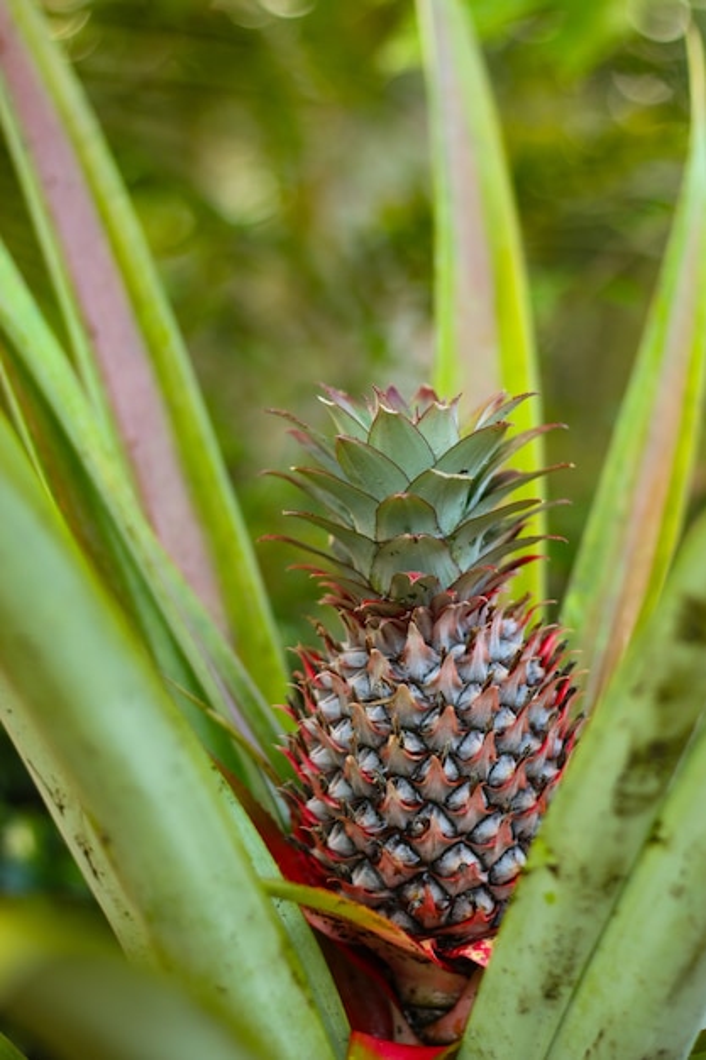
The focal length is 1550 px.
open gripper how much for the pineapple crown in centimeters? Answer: Just about 8.6 cm.
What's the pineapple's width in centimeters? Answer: My estimate is 8.8 cm.
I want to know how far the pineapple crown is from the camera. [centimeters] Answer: It's about 49.5 cm away.
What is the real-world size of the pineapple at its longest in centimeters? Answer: Maybe 18.5 cm.
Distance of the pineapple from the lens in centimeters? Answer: About 50.5 cm from the camera.
